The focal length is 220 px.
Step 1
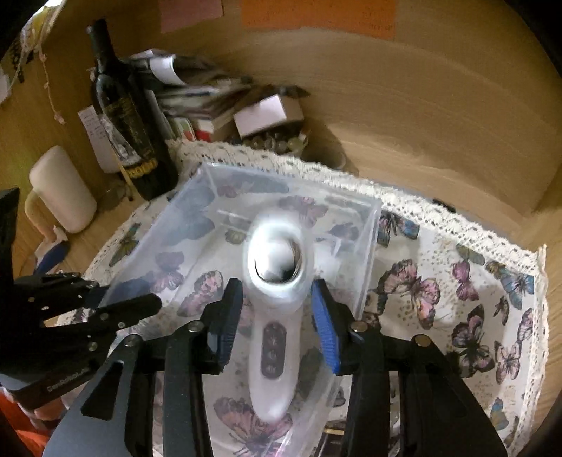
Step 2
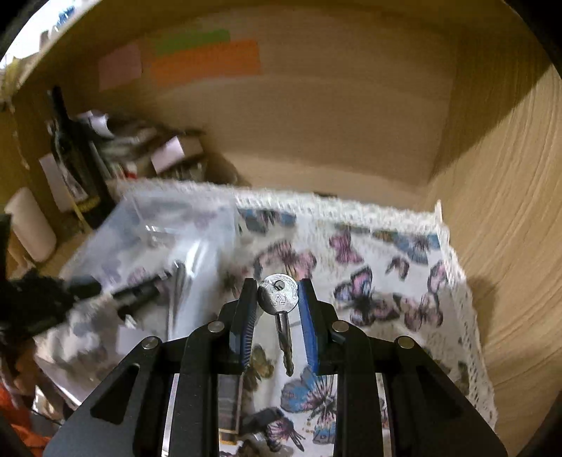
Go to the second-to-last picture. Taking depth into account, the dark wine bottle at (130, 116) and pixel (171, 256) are 17.9 cm apart.
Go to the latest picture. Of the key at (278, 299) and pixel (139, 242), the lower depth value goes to the key at (278, 299).
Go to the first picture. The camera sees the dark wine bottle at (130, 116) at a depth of 19.0 cm.
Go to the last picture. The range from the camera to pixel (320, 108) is 28.9 cm.
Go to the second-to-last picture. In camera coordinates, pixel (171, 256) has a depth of 21.3 cm.
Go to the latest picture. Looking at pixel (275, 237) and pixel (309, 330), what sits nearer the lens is pixel (309, 330).
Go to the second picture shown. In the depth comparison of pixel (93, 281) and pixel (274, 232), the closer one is pixel (93, 281).
